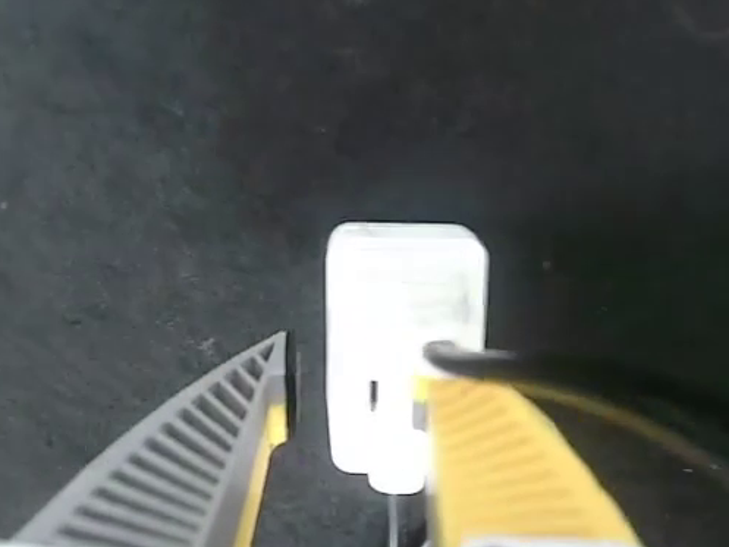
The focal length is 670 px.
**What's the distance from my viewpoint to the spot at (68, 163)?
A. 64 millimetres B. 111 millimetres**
B

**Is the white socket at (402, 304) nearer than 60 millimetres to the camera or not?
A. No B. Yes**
A

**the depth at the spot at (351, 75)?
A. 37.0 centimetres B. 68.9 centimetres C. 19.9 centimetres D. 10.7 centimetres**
D

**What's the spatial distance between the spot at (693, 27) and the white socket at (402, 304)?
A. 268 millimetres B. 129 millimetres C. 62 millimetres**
C

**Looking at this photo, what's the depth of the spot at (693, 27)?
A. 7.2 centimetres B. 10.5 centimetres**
B

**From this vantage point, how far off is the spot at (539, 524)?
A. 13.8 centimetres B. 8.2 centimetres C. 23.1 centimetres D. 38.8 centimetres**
B

